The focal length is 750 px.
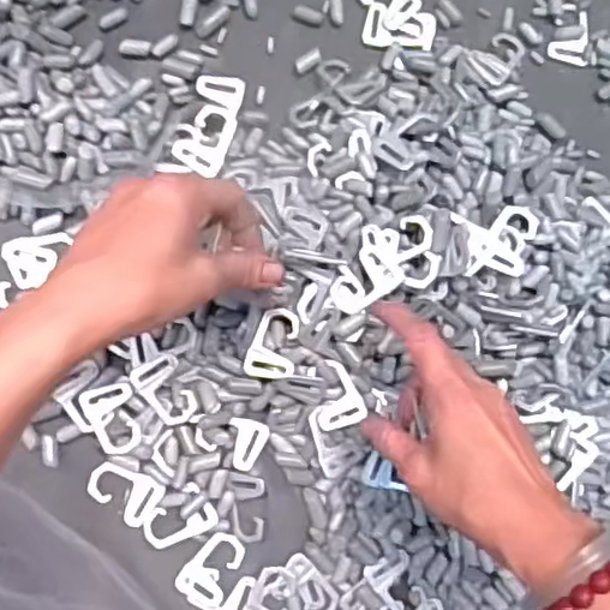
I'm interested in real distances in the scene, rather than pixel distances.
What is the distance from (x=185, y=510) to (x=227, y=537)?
0.103 ft

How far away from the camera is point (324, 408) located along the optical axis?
45.5cm

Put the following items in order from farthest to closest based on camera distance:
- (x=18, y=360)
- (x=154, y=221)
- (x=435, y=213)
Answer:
(x=435, y=213)
(x=154, y=221)
(x=18, y=360)

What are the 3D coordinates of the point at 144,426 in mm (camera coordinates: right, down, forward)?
(-97, 74, 454)

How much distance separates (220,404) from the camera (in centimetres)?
45.6

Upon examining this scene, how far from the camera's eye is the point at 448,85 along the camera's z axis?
484 millimetres

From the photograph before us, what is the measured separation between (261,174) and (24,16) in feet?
0.561

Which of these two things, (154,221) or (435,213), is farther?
(435,213)

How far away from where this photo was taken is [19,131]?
0.443 m

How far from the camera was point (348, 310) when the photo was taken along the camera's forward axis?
1.465ft

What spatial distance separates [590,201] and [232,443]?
27.7 centimetres

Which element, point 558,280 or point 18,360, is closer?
point 18,360

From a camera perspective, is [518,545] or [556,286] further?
[556,286]

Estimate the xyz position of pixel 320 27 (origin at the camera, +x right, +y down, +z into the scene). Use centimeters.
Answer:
(1.0, -18.3, 49.3)

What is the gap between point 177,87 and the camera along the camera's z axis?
1.556ft

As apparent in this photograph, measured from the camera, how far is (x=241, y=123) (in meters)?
0.476

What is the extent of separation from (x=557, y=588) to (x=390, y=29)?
1.166 ft

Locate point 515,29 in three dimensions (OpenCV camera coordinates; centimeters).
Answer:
(14.4, -18.8, 50.9)

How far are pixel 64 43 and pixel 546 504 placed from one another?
0.382m

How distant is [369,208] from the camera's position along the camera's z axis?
0.457m

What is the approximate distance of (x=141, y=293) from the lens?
0.327 meters

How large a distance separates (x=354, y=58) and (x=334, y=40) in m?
0.018

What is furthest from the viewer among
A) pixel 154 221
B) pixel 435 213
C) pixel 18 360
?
pixel 435 213
